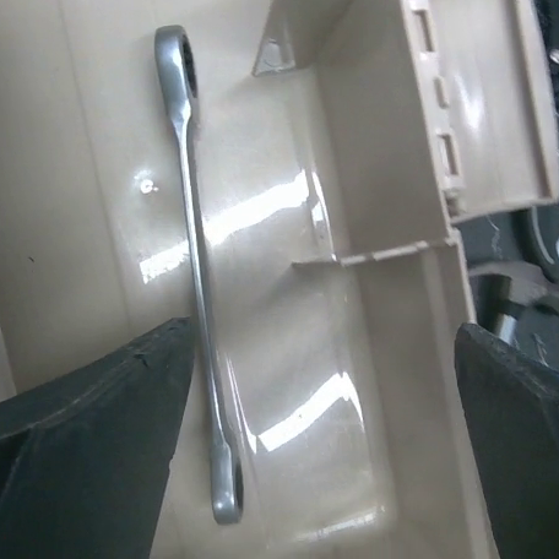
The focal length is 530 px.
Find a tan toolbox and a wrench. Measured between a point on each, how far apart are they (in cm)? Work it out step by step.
Tan toolbox: at (64, 156), depth ≈ 25.4 cm
Wrench: at (197, 253), depth ≈ 26.6 cm
Offset in the image plane ≈ 7.8 cm
Depth offset = 26.6 - 25.4 = 1.2 cm
Straight-line distance = sqrt(offset in the image plane^2 + depth offset^2) = sqrt(7.8^2 + 1.2^2) = 7.9 cm
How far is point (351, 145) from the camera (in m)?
0.252
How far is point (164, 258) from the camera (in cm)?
26.4
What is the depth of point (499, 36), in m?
0.199
